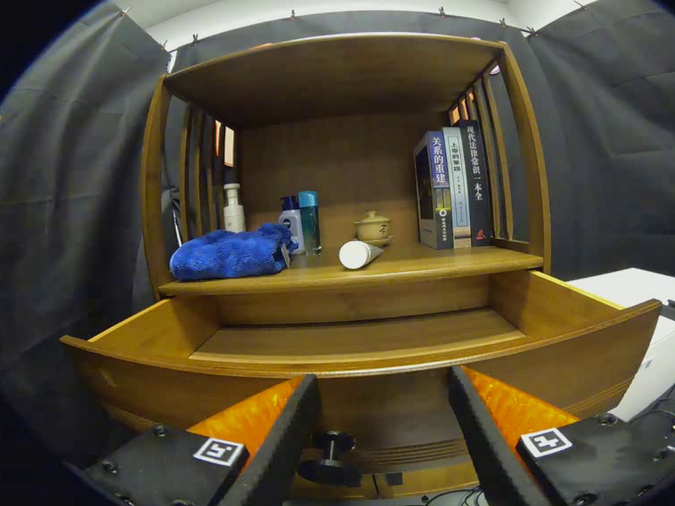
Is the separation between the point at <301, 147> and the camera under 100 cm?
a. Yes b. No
a. Yes

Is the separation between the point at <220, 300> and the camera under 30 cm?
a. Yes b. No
b. No

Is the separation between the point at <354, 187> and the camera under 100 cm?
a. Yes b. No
a. Yes

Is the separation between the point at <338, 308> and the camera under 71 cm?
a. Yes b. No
a. Yes

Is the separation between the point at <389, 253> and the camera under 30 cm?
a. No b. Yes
a. No

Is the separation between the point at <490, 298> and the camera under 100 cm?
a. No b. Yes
b. Yes

